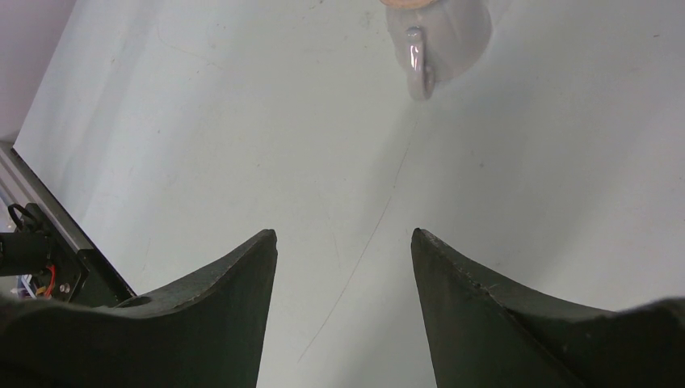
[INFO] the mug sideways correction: right 0.072 m
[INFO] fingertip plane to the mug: 0.175 m
